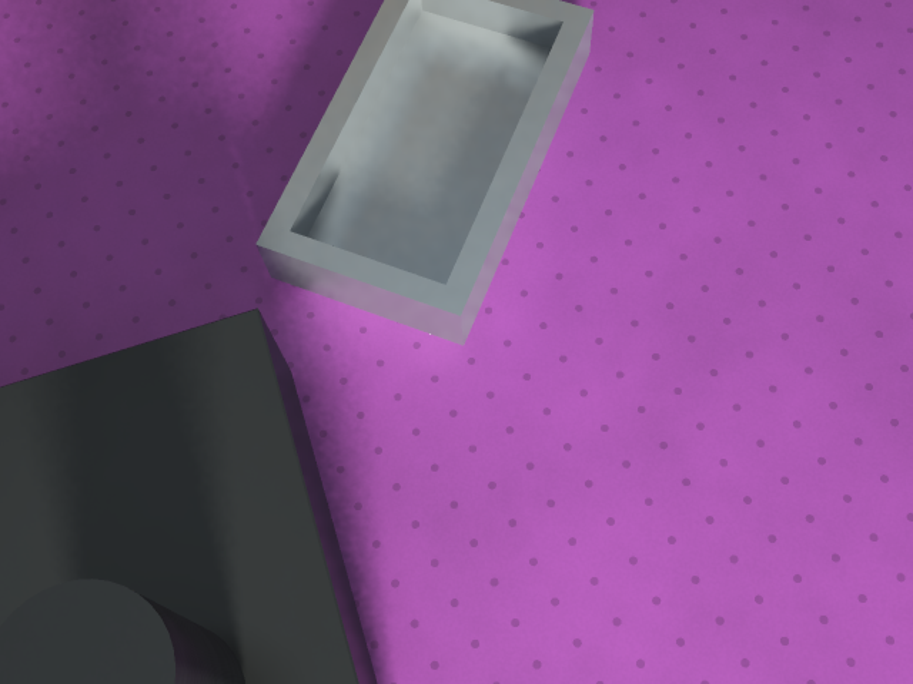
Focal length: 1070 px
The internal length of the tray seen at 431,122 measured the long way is 3.7 in.
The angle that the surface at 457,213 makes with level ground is 0 degrees.
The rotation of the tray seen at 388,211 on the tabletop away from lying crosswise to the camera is 68 degrees.
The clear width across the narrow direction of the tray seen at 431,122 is 1.8 in.
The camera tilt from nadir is 23 degrees.
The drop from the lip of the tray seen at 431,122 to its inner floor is 0.5 in.
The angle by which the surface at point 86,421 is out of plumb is 90 degrees.
